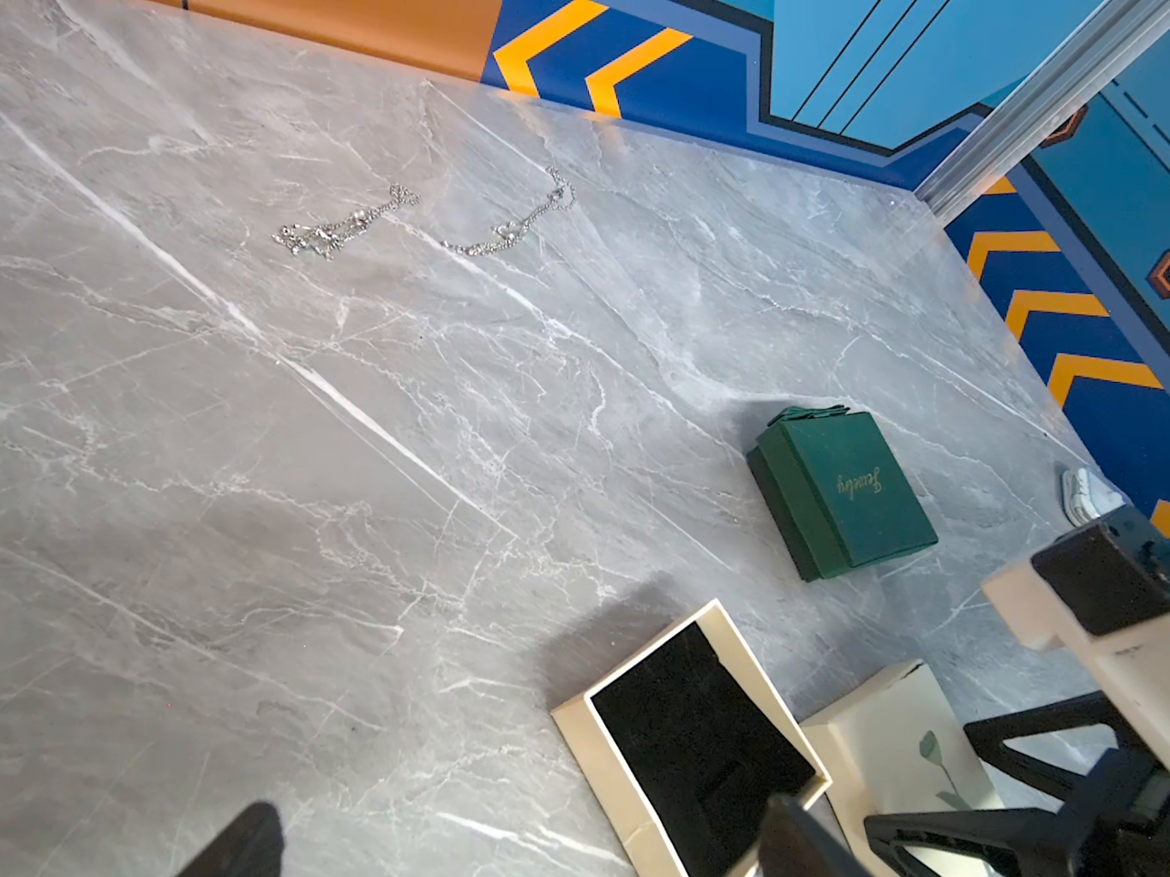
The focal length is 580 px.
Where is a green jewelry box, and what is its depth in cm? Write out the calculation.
Location: (843, 504)
Endpoints: (797, 408), (872, 563)
Apparent size = sqrt((872 - 797)^2 + (563 - 408)^2) = 172 px
True size ≈ 9.4 cm
Depth = focal length * true size / apparent size = 580 * 9.4 / 172 = 31.7 cm
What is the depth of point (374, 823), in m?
0.206
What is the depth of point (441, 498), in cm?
26.9
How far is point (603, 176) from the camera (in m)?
0.431
